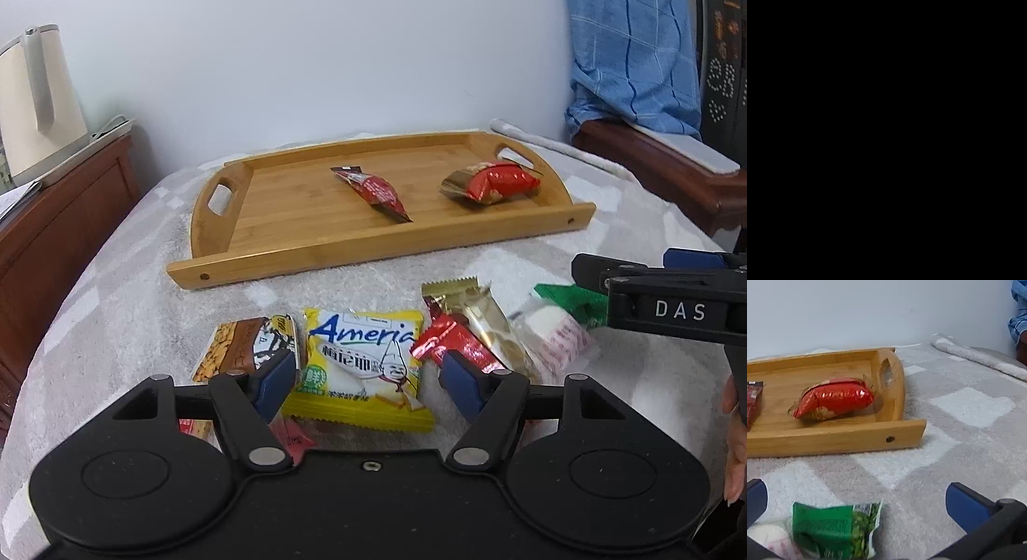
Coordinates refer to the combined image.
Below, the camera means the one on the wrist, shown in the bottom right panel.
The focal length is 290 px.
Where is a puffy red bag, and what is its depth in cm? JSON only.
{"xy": [835, 400], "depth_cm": 28.8}
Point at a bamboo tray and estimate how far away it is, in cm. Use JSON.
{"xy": [768, 443], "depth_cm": 25.5}
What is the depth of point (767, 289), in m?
0.634
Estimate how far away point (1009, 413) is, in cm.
30.2
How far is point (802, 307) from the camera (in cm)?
65.5
